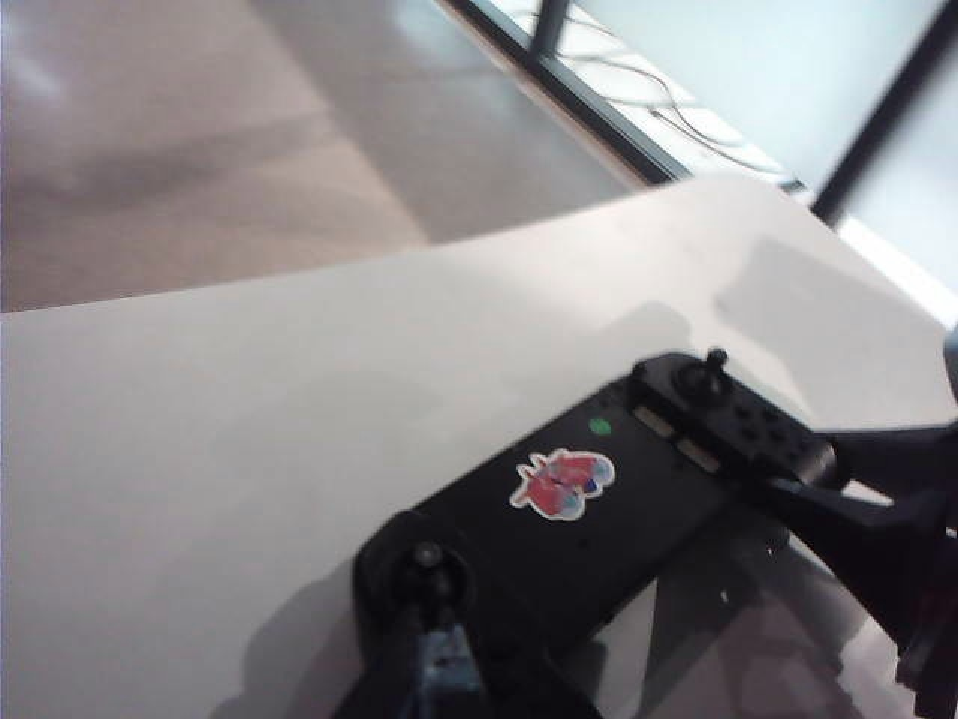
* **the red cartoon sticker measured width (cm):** 3.5
